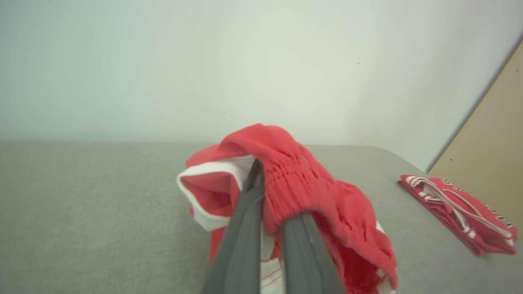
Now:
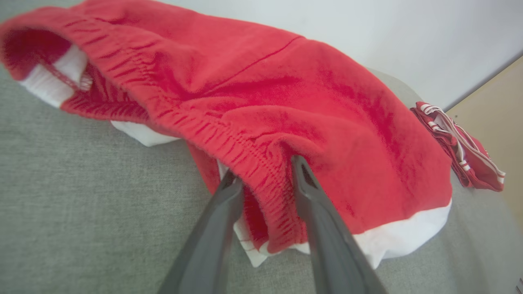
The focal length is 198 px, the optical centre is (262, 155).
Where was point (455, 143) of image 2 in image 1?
[451, 211]
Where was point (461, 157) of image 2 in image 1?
[462, 223]
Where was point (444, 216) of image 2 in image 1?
out of view
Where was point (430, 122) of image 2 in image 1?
[420, 193]
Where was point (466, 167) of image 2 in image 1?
[471, 234]
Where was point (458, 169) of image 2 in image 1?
[464, 238]
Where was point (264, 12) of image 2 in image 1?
[250, 120]
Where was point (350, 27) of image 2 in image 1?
[324, 115]
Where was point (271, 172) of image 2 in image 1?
out of view
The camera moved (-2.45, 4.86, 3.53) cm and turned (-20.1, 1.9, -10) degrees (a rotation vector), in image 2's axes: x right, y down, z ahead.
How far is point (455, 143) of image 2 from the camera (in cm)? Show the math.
Same point in image 1: (451, 211)
Lens distortion: too large to triangulate
Estimated depth ≈ 31.0 cm
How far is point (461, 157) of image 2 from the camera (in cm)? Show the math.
Same point in image 1: (462, 223)
Lens distortion: too large to triangulate
Estimated depth ≈ 30.3 cm
